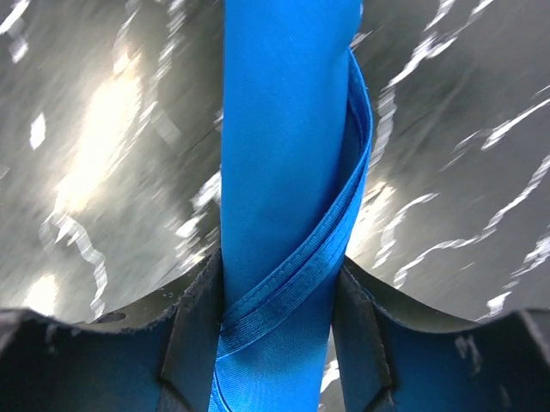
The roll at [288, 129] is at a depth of 9.8 centimetres.
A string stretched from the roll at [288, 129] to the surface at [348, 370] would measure 7.5 centimetres.
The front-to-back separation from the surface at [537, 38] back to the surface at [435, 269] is 3.8 centimetres.
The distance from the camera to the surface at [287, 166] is 10.1 centimetres.
